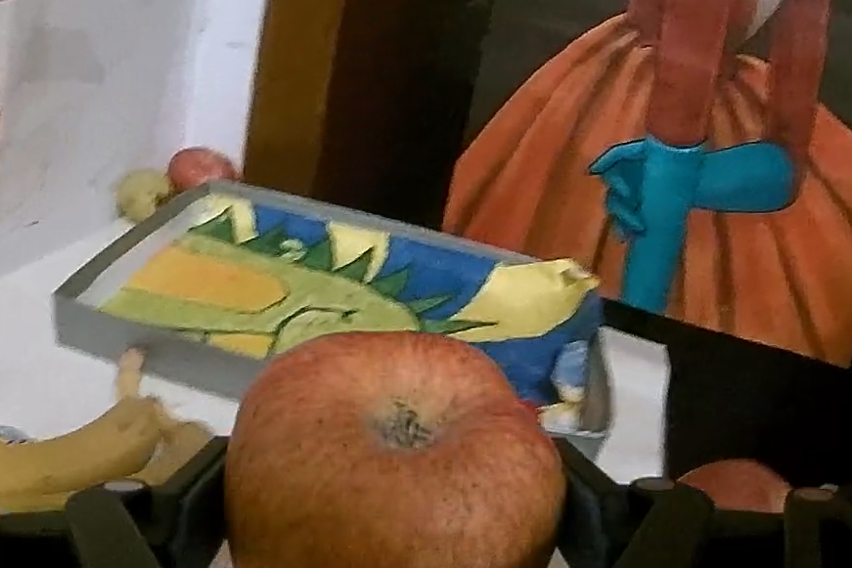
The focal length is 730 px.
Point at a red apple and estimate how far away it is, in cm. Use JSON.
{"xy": [393, 491], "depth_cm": 10.4}
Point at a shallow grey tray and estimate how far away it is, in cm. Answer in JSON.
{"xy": [84, 327], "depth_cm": 43.1}
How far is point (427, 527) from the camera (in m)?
0.101
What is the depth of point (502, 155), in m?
0.869
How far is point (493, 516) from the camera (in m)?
0.104
